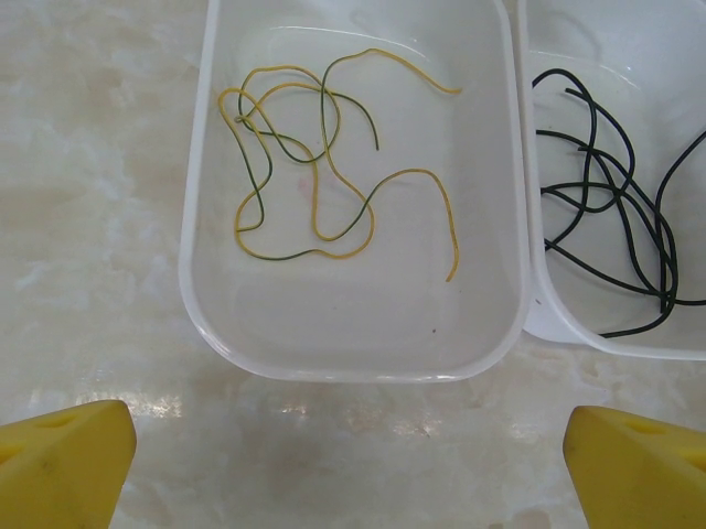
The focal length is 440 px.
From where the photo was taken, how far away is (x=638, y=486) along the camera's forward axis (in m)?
0.07

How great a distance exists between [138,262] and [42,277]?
0.05 meters

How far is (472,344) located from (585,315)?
0.353ft

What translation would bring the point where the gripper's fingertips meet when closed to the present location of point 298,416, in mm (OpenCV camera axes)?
(-27, 47, 143)

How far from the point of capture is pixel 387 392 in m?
0.25

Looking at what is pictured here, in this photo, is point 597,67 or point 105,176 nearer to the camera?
point 105,176

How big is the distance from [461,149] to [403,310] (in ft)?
0.37

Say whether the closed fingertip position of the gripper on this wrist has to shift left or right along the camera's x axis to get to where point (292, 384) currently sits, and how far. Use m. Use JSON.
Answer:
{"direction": "left", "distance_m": 0.030}

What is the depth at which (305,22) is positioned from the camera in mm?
284

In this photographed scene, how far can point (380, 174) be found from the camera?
27.7cm

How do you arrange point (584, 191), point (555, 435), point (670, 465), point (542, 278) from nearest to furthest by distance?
point (670, 465) < point (542, 278) < point (555, 435) < point (584, 191)

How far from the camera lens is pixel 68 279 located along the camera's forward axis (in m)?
0.23

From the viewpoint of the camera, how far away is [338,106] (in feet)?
0.93

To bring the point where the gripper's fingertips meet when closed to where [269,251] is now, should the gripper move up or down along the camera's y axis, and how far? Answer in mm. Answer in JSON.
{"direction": "up", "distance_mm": 44}

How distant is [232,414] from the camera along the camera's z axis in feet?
0.76

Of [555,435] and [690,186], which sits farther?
[690,186]

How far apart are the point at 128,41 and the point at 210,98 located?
0.371 ft

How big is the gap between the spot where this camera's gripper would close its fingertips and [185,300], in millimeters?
109

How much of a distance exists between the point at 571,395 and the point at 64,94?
359mm

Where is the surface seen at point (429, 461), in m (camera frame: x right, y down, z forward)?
(0.048, 0.110, 0.246)

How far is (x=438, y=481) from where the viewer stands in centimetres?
24.5

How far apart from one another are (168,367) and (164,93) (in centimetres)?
16.5

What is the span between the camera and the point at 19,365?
215mm

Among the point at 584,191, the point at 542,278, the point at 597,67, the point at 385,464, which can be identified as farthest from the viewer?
the point at 597,67

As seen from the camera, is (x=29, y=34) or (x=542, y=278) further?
(x=29, y=34)

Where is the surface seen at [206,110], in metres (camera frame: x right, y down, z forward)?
(-0.064, -0.072, 0.198)

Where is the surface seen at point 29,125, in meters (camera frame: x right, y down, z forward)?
(-0.179, -0.081, 0.243)
